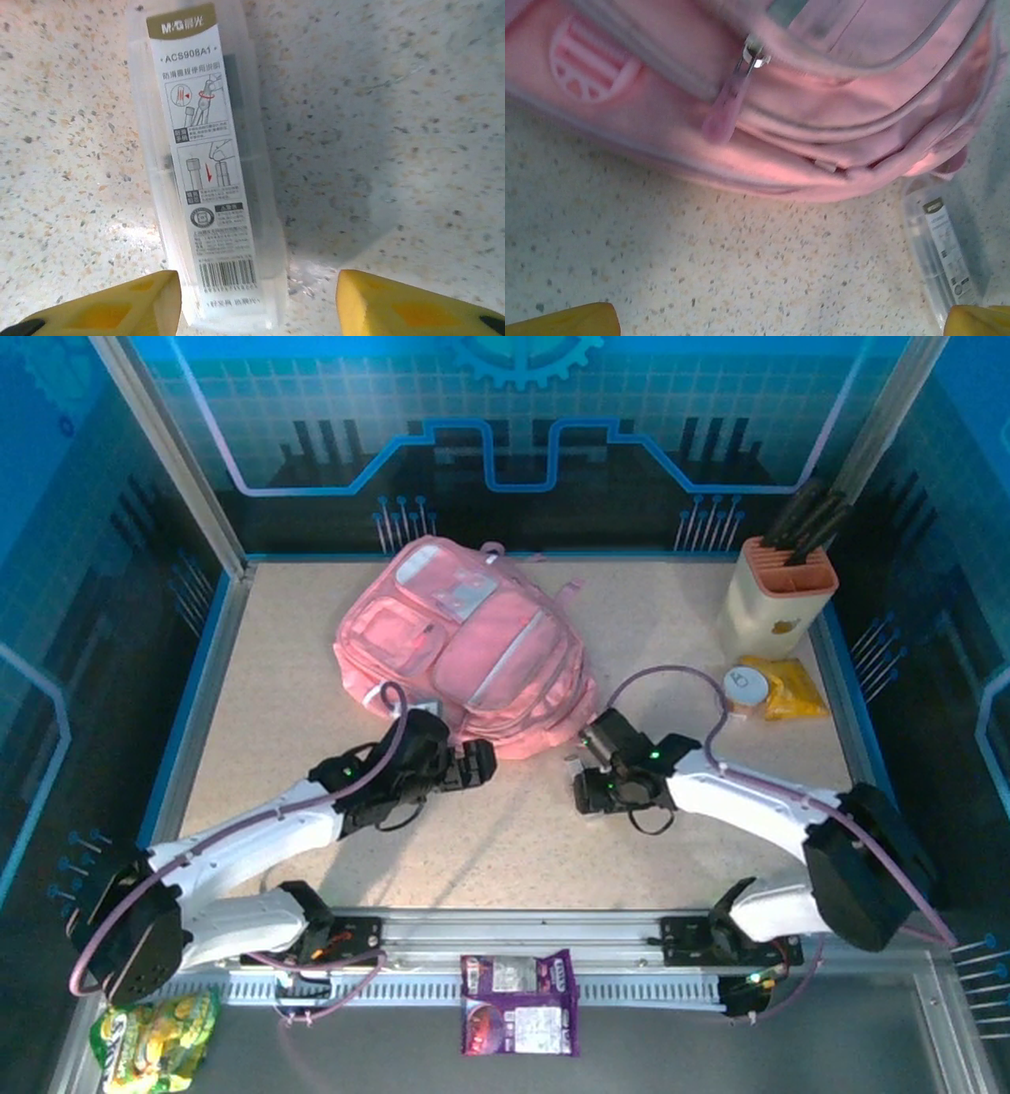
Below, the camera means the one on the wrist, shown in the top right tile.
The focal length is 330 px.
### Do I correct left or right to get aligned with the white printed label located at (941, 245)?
Right.

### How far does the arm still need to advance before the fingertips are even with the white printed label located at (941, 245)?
0.142 meters.

